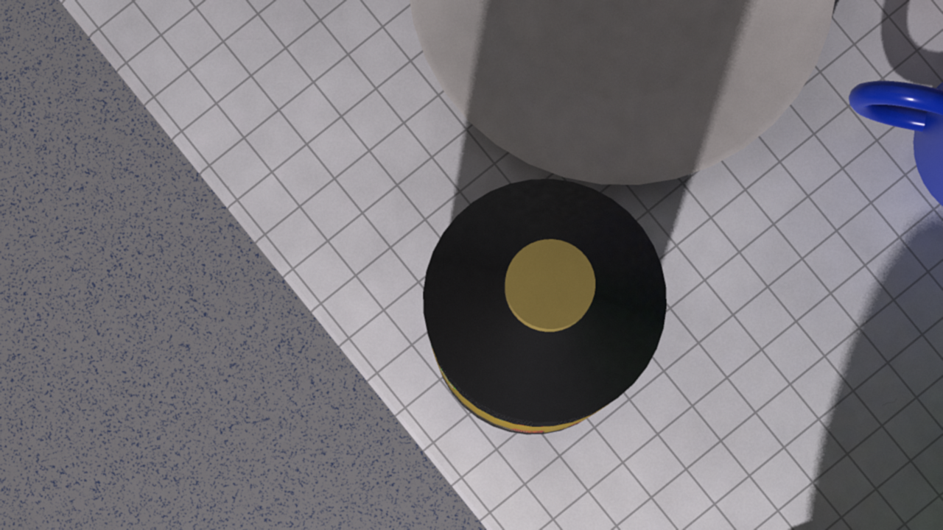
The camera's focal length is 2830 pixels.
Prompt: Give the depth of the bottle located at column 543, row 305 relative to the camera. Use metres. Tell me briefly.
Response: Close to 0.94m.

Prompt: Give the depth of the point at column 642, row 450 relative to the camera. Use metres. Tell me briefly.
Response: Close to 1.25m.

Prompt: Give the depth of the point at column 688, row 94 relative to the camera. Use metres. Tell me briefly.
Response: Close to 1.25m.

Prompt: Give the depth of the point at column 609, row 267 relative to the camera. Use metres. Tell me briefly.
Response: Close to 0.98m.

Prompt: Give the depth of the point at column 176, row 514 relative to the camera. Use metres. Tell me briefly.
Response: Close to 2.16m.

